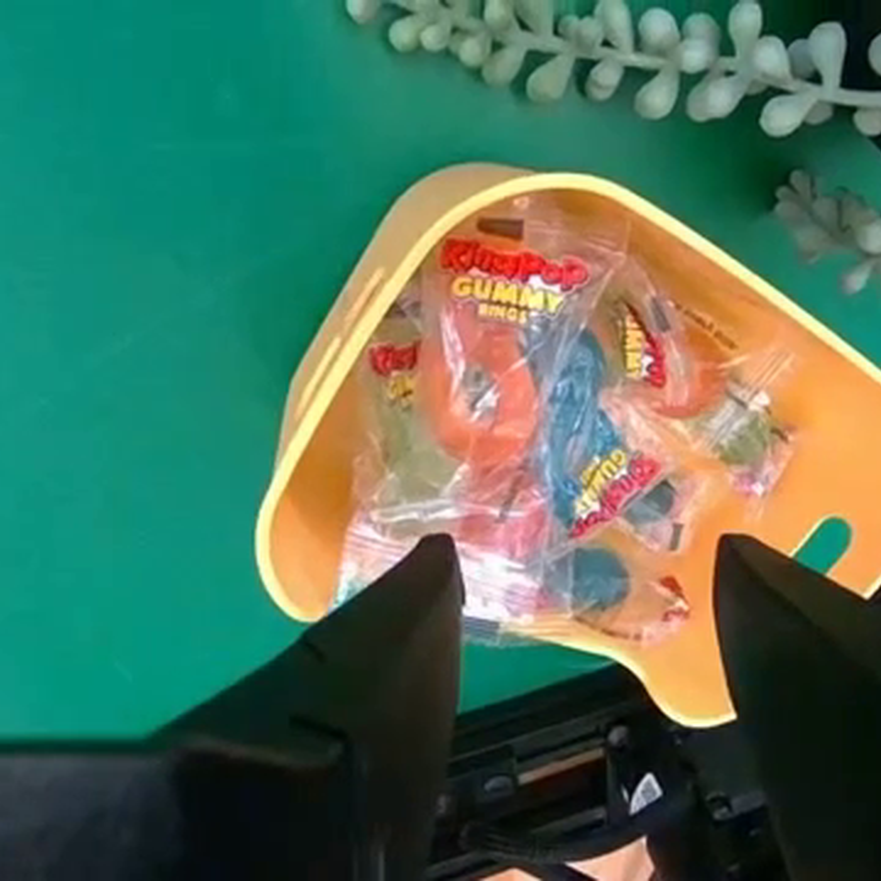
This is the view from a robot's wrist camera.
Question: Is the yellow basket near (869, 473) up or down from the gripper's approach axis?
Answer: Down.

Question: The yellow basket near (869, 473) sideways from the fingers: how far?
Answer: Right 0.081 meters.

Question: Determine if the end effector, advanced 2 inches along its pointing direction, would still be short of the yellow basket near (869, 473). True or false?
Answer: True.

